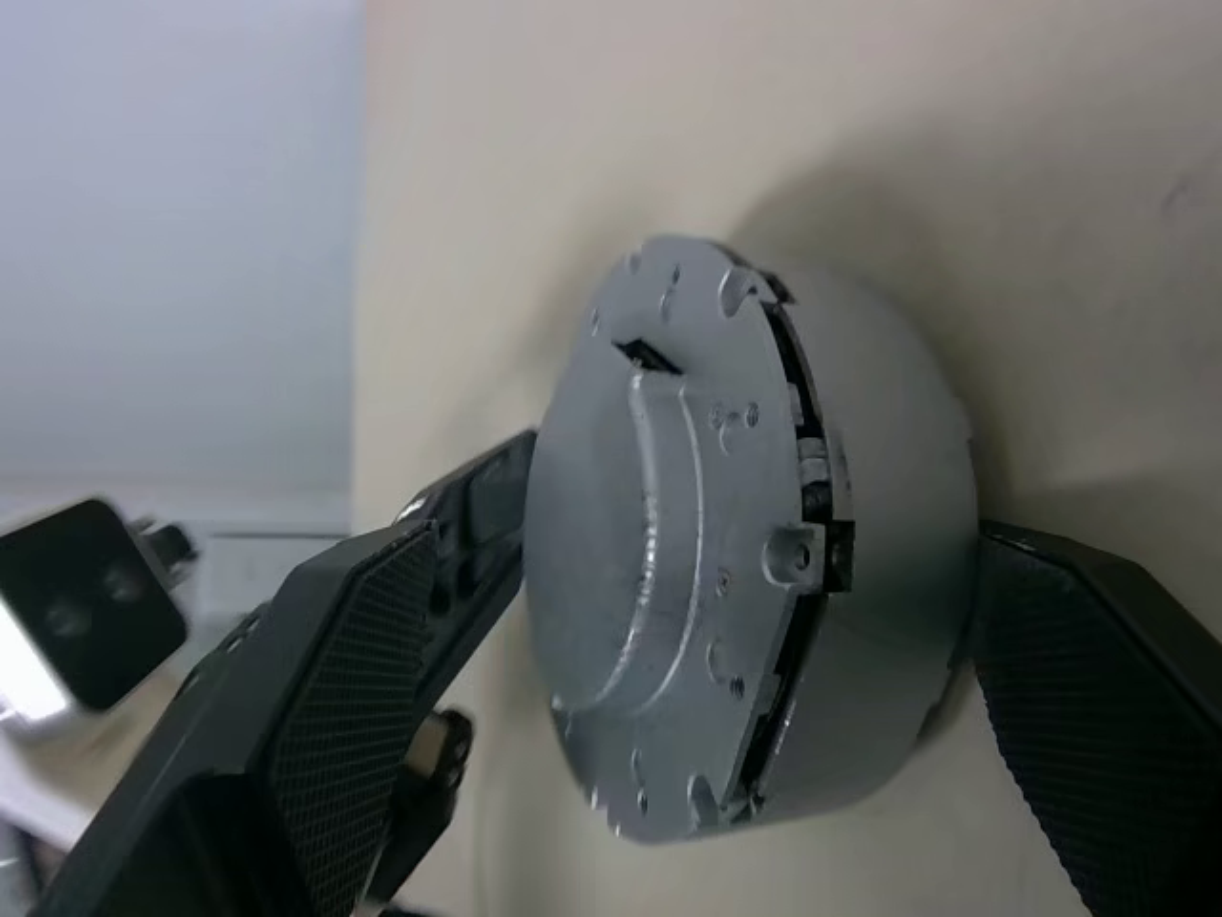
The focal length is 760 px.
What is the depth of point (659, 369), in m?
0.10
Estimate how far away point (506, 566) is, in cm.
15.3
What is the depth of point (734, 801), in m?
0.09
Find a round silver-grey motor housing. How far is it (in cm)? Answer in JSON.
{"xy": [753, 495], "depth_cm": 8.1}
